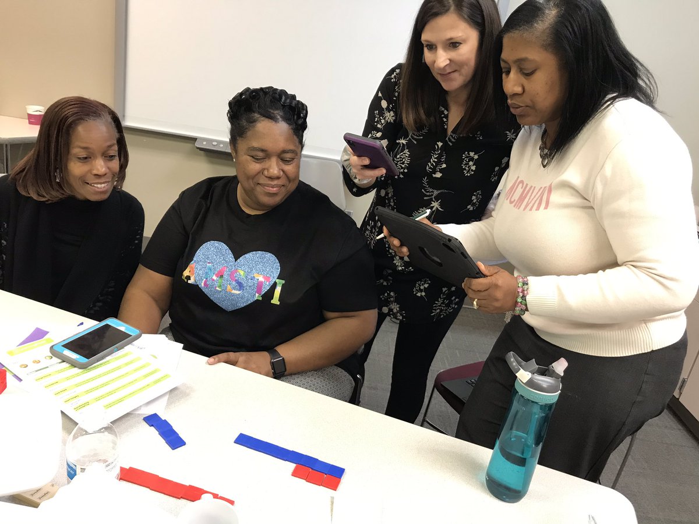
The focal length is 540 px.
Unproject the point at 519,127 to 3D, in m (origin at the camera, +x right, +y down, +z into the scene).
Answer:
(0.46, -0.37, 1.48)

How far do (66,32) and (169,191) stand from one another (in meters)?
1.08

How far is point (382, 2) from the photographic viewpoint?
2842 millimetres

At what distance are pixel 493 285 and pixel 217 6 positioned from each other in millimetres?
2572

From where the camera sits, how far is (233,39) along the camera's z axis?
3027mm

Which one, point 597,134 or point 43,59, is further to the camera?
point 43,59

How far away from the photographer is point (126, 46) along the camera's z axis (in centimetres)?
314

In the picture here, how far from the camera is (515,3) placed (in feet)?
9.57

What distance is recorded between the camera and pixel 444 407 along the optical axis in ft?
8.49

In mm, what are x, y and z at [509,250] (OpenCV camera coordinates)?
(372, -28, 1260)

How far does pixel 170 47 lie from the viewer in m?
3.09

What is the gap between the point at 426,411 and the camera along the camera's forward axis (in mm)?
1950

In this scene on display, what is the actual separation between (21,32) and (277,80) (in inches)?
63.7

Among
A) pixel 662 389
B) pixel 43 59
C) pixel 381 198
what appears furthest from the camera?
pixel 43 59

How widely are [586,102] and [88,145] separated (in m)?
1.33

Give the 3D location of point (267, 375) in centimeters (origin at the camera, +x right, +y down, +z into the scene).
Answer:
(-21, 29, 139)

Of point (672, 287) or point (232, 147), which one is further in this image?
point (232, 147)

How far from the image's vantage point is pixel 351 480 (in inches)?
37.1

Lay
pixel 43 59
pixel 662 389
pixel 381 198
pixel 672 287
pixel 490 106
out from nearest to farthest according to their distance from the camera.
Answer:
pixel 672 287 < pixel 662 389 < pixel 490 106 < pixel 381 198 < pixel 43 59

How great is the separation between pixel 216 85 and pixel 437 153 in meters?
1.99

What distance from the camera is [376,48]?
2922mm

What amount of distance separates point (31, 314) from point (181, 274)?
38 cm

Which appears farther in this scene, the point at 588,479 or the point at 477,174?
the point at 477,174
